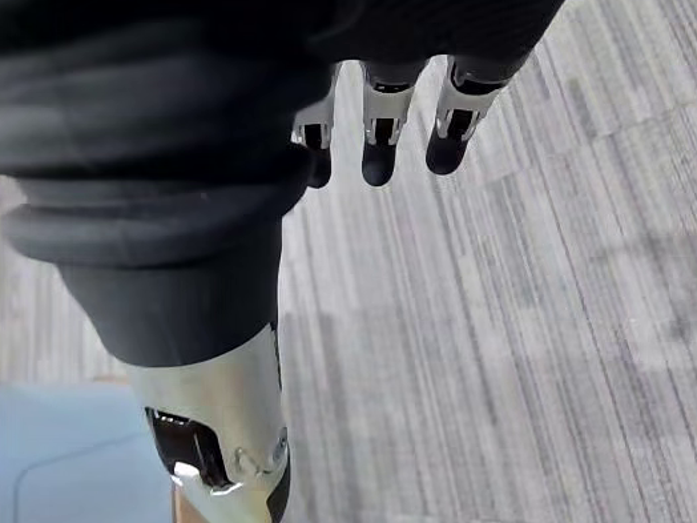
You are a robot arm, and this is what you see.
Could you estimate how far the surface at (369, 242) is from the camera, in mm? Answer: 685
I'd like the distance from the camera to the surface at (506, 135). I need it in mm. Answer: 582
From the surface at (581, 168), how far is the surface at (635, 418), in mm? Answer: 299
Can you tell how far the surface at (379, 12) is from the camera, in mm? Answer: 63
